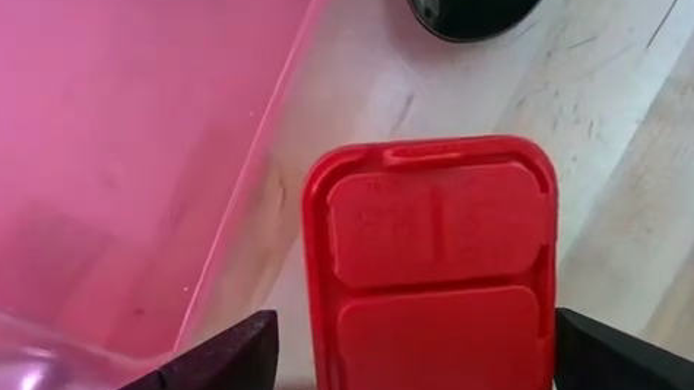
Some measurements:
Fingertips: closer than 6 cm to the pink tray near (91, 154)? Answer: no
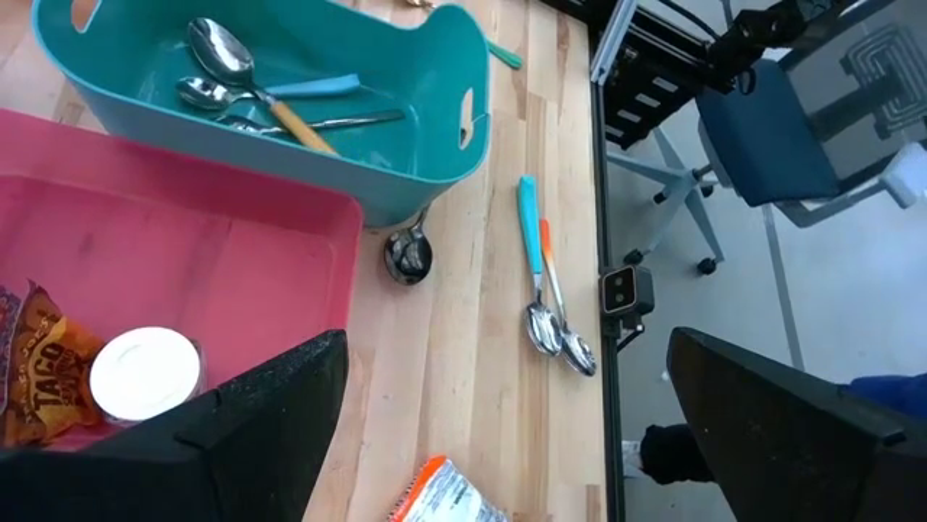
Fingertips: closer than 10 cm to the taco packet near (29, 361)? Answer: no
